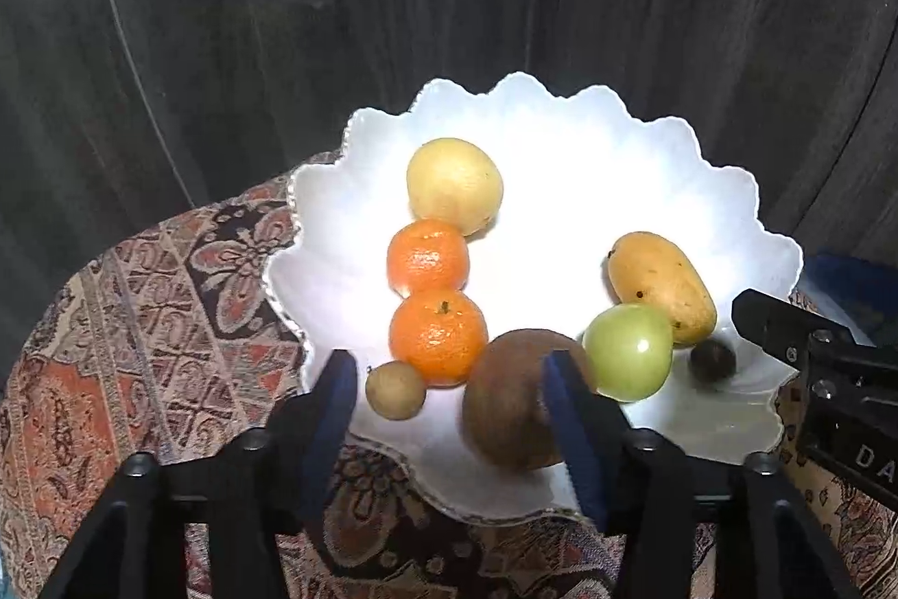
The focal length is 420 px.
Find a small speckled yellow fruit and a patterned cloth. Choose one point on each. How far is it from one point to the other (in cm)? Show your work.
Small speckled yellow fruit: pixel (453, 183), depth ≈ 23.5 cm
Patterned cloth: pixel (163, 349), depth ≈ 21.4 cm
Difference across the image ≈ 20.7 cm
Depth difference = 23.5 - 21.4 = 2.1 cm
Total distance = √(difference across the image² + depth difference²) = √(20.7² + 2.1²) = 20.8 cm
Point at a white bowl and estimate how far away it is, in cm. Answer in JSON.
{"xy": [586, 173], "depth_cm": 28.6}
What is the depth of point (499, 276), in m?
0.251
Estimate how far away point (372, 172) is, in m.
0.251
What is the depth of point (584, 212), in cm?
27.8
